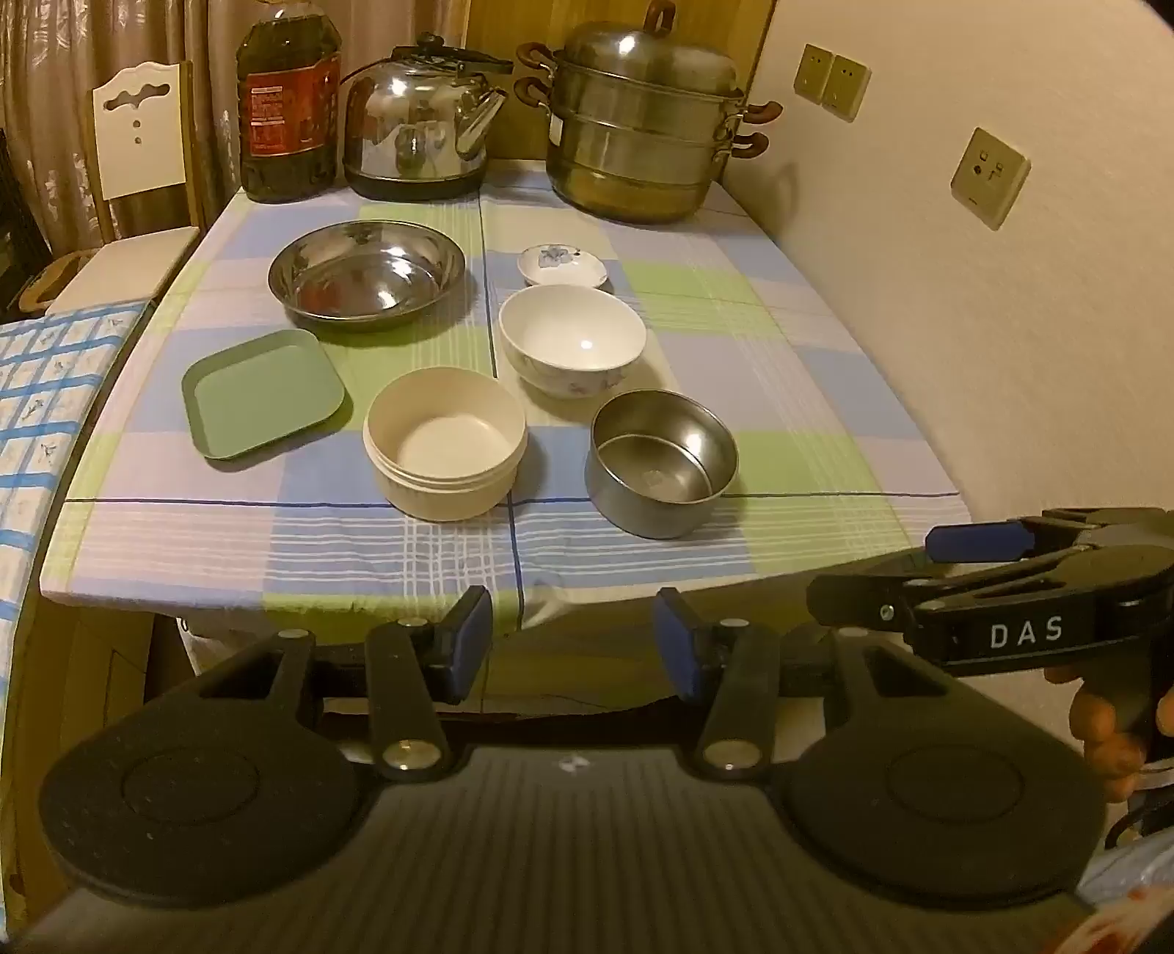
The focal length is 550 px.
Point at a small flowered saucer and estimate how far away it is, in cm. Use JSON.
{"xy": [563, 266], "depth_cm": 62.5}
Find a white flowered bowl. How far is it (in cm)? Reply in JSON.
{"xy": [573, 338], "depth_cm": 48.9}
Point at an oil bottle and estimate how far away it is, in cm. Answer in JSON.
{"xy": [288, 103], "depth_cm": 55.0}
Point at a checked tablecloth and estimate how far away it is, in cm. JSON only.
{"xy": [808, 412], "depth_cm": 53.1}
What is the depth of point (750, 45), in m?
0.73
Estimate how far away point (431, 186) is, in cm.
69.6
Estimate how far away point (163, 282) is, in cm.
103.6
